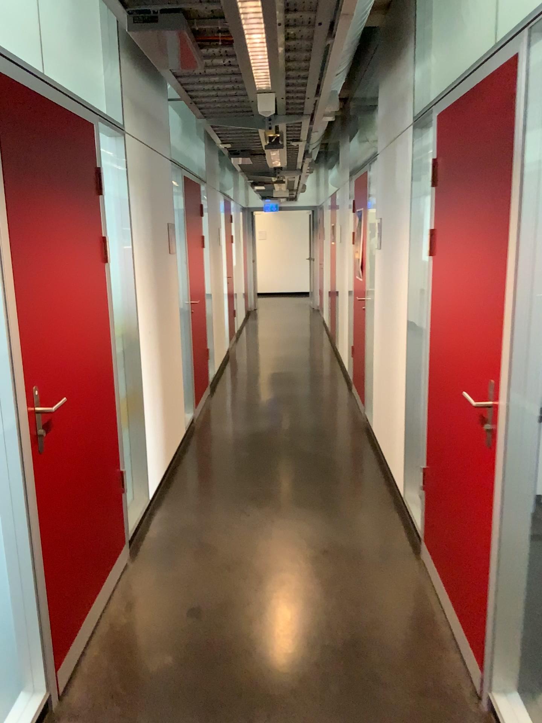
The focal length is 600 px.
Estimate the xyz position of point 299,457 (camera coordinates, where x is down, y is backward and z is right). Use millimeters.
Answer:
(760, -4406, 215)

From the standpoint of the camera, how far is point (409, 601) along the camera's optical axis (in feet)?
8.77

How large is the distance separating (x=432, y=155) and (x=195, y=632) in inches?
91.8

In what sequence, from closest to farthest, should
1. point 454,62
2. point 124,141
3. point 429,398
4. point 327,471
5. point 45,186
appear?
point 45,186 < point 429,398 < point 454,62 < point 124,141 < point 327,471

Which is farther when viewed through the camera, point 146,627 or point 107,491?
point 107,491

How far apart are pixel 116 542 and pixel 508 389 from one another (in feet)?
6.54

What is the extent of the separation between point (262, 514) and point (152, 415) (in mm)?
882

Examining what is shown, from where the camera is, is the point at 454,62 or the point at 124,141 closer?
the point at 454,62

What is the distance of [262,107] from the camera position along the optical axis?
3.42 m

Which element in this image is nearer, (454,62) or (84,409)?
(84,409)

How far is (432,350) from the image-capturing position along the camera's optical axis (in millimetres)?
2668

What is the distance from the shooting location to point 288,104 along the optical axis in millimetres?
3387

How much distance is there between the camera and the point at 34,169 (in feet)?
6.53

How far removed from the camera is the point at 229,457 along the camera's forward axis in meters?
4.42

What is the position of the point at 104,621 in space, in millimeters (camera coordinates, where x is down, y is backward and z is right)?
(1150, -2588, -710)

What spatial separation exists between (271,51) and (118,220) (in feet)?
3.83

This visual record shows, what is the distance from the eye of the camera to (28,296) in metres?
1.90

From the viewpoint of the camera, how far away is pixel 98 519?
105 inches

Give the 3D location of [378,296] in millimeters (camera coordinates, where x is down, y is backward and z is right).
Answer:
(-423, -4477, 806)

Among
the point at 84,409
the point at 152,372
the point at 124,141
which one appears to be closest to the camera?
the point at 84,409

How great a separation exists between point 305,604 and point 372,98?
3421mm

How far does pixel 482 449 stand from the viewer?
212cm

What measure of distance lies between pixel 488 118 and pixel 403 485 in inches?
86.9
